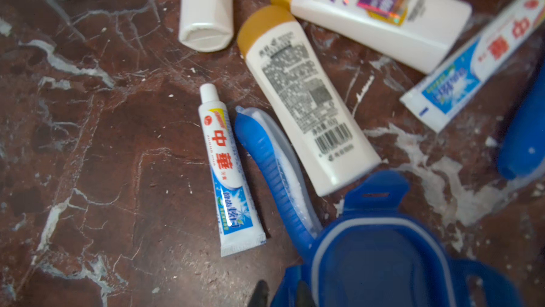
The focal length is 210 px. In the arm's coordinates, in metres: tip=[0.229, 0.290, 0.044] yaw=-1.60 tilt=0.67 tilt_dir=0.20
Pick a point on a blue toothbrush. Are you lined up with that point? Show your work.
Blue toothbrush: at (272, 165)
Going straight down, the gripper lands at: (290, 269)
Error right in the image ≈ -0.010 m
Error up in the image ≈ 0.060 m
Image right, in the arm's axes = (cos(yaw), sin(yaw)) = (cos(-1.60), sin(-1.60)) = (-0.029, -1.000)
Image up, in the arm's axes = (-sin(yaw), cos(yaw)) = (1.000, -0.029)
Move = error right × image right + error up × image up = -0.010 × (-0.029, -1.000) + 0.060 × (1.000, -0.029) = (0.060, 0.008) m
Goal = tip + move = (0.229, 0.290) + (0.060, 0.008) = (0.289, 0.298) m
Length of the move = √(0.060² + 0.008²) = 0.061 m
Lined up (within 0.02 m)? 0.061 ≥ 0.02, so no
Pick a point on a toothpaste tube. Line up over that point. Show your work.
Toothpaste tube: at (228, 174)
Going straight down, the gripper lands at: (290, 269)
Error right in the image ≈ -0.038 m
Error up in the image ≈ 0.054 m
Image right, in the arm's axes = (cos(yaw), sin(yaw)) = (cos(-1.60), sin(-1.60)) = (-0.029, -1.000)
Image up, in the arm's axes = (-sin(yaw), cos(yaw)) = (1.000, -0.029)
Move = error right × image right + error up × image up = -0.038 × (-0.029, -1.000) + 0.054 × (1.000, -0.029) = (0.055, 0.036) m
Goal = tip + move = (0.229, 0.290) + (0.055, 0.036) = (0.284, 0.326) m
Length of the move = √(0.055² + 0.036²) = 0.066 m
Already lined up (within 0.02 m)? 0.066 ≥ 0.02, so no
